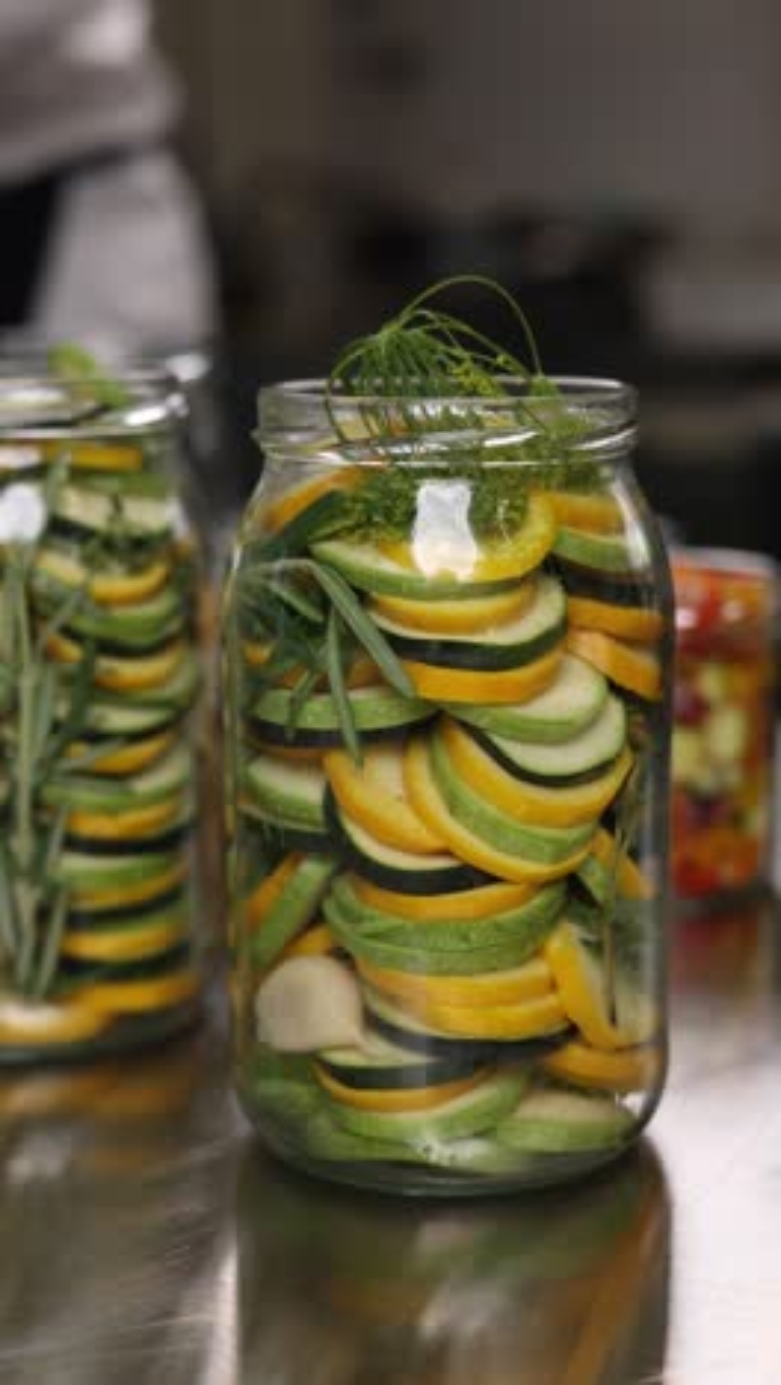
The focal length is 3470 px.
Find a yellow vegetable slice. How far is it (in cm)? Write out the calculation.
Position in the image: (462, 986)
Edges: (362, 975), (551, 986)
Span in the image = sqrt((551 - 362)^2 + (986 - 975)^2) = 189 px
Actual span ≈ 4.3 cm
Distance from the camera = focal length * actual span / span in the image = 3470 * 4.3 / 189 = 78.9 cm
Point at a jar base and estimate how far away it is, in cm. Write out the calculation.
Position in the image: (442, 1179)
Edges: (258, 1140), (628, 1152)
Span in the image = sqrt((628 - 258)^2 + (1152 - 1140)^2) = 370 px
Actual span ≈ 8.6 cm
Distance from the camera = focal length * actual span / span in the image = 3470 * 8.6 / 370 = 80.7 cm
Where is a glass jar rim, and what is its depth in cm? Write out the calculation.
Position in the image: (326, 412)
Edges: (258, 424), (634, 415)
Span in the image = sqrt((634 - 258)^2 + (424 - 415)^2) = 376 px
Actual span ≈ 8.8 cm
Distance from the camera = focal length * actual span / span in the image = 3470 * 8.8 / 376 = 81.2 cm
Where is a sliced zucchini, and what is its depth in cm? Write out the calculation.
Position in the image: (442, 936)
Edges: (332, 930), (548, 933)
Span in the image = sqrt((548 - 332)^2 + (933 - 930)^2) = 216 px
Actual span ≈ 4.9 cm
Distance from the camera = focal length * actual span / span in the image = 3470 * 4.9 / 216 = 78.7 cm
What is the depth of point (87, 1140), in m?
0.857
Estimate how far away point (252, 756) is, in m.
0.833
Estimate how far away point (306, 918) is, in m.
0.816
